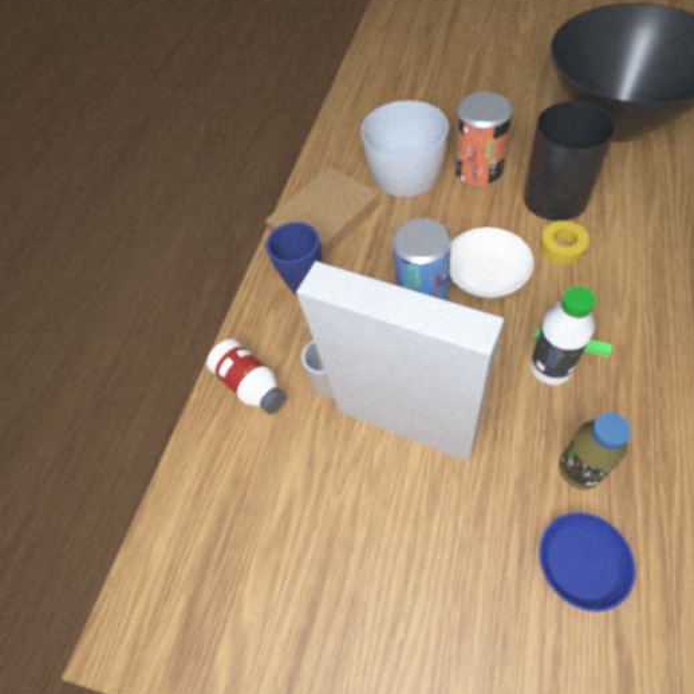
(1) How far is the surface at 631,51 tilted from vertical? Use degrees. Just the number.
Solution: 34
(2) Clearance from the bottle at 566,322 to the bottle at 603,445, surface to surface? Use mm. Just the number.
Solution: 76
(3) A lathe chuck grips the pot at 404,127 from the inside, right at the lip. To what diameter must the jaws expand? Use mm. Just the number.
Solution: 120
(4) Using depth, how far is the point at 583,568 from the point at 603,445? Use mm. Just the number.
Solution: 135
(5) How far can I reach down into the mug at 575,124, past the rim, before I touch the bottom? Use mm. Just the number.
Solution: 117
